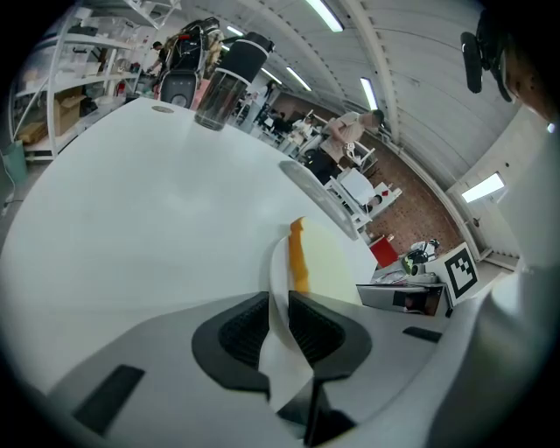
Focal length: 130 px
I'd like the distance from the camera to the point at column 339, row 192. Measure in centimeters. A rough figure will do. From the viewpoint of this photo, the point at column 339, row 192 is 141 cm away.
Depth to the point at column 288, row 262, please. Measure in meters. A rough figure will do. The distance between the lens and the point at column 288, row 262 is 0.14 m.
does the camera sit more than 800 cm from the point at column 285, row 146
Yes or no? No
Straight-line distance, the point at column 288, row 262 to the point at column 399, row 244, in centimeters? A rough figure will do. The 3D distance between the point at column 288, row 262 and the point at column 399, row 244 comes to 415 cm.
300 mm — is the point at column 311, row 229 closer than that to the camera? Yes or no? Yes
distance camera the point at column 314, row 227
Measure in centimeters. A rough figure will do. Relative to the camera, the point at column 314, row 227 sits at a depth of 16 cm.
